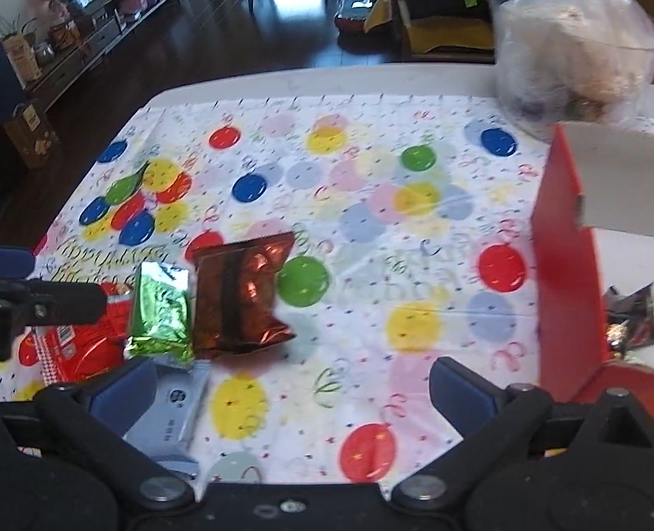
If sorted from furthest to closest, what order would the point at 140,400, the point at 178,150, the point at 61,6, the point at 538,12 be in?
the point at 61,6 → the point at 178,150 → the point at 538,12 → the point at 140,400

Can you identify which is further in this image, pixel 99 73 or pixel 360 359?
pixel 99 73

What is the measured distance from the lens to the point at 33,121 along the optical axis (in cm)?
186.1

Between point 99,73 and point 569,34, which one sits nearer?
point 569,34

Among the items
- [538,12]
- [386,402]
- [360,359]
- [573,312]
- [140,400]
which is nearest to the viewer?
[140,400]

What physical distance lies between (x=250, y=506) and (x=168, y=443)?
9.56 inches

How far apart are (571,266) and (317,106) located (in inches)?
15.49

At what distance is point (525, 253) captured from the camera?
0.358 meters

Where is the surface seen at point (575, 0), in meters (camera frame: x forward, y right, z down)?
(0.329, 0.252, -0.259)

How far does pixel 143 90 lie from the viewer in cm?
232.7

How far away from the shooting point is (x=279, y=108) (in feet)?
1.809

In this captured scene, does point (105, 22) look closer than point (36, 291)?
No

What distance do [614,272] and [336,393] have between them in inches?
10.34

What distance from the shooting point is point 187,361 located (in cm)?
28.5

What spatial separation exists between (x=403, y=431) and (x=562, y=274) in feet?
0.492

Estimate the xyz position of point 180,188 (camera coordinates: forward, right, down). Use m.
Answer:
(0.468, -0.162, -0.086)

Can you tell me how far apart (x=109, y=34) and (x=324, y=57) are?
5.557 feet

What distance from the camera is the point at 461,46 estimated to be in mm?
1778

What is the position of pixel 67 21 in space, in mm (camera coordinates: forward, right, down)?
(2312, -1760, -1694)

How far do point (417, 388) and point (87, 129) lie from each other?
2438 mm

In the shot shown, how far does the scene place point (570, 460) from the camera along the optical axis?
58 mm

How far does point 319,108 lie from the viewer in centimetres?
54.0

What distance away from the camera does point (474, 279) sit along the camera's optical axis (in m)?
0.348
